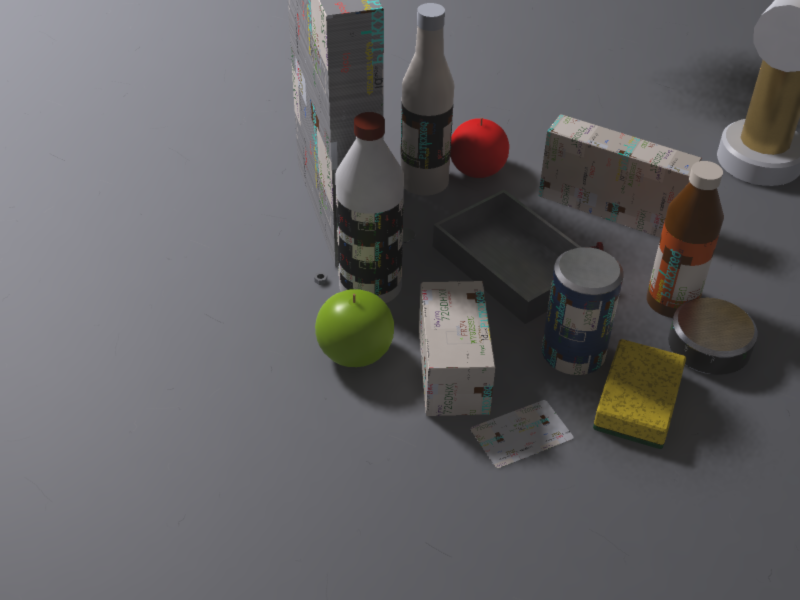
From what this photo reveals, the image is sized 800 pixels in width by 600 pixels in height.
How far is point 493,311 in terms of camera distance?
1.140 metres

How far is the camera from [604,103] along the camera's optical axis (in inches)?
56.38

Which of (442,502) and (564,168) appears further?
(564,168)

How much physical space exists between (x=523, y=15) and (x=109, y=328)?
0.831 m

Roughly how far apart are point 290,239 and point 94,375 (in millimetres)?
279

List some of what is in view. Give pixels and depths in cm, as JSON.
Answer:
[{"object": "box", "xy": [333, 90], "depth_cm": 102.7}, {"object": "bottle", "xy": [370, 212], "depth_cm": 105.3}]

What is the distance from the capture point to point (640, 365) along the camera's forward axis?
104.8 centimetres

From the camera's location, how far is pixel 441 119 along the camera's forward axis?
121.1cm

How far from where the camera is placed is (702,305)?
110.2 cm

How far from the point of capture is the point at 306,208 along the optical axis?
4.138ft

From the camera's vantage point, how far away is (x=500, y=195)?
1.235 metres

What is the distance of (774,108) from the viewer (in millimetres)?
1251

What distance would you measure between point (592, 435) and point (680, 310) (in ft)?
0.578

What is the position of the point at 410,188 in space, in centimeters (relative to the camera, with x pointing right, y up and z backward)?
(1.3, 13.5, -128.2)

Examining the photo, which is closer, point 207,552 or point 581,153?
point 207,552

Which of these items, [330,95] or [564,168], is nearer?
[330,95]

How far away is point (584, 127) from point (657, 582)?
21.39 inches

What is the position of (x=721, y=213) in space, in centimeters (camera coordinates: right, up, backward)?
(32.1, 8.6, -105.8)
